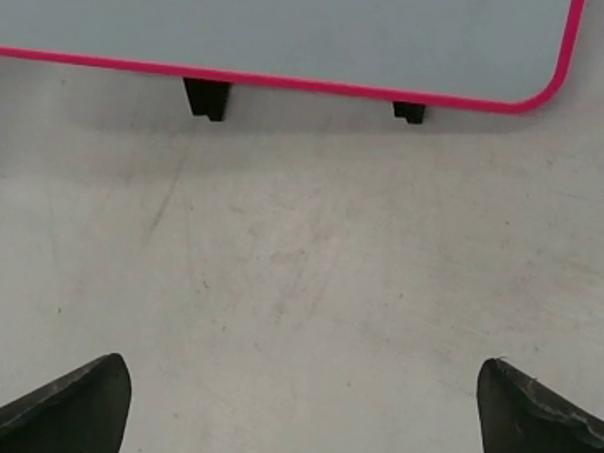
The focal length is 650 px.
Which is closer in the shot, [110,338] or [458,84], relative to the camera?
[458,84]

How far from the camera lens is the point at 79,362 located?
47.4 centimetres

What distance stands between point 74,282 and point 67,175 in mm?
89

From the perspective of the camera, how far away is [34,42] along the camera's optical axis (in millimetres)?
399

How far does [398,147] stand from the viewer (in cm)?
39.1

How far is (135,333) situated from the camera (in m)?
0.45

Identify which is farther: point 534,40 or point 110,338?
point 110,338

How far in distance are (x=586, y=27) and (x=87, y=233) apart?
366 millimetres

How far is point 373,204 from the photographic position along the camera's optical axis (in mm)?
389

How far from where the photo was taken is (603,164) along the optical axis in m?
0.33

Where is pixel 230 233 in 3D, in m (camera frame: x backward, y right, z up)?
(-0.435, -0.047, -0.006)

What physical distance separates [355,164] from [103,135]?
0.22 metres

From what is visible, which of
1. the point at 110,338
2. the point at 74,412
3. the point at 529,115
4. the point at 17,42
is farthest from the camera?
the point at 110,338

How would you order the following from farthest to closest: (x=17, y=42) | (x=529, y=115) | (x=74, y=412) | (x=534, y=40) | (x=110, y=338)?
(x=110, y=338)
(x=17, y=42)
(x=529, y=115)
(x=534, y=40)
(x=74, y=412)

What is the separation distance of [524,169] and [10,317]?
0.41 metres

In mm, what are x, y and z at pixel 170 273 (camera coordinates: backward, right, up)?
(-452, -90, -33)

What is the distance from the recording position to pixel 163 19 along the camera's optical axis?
1.199 feet

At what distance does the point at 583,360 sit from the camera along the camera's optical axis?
0.31 meters

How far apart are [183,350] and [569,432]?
14.19 inches

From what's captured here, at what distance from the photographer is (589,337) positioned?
0.31m

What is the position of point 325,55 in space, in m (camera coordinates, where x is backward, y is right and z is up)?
(-0.350, 0.013, 0.088)

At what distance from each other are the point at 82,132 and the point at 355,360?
0.30 meters

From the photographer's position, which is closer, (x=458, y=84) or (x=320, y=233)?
(x=458, y=84)
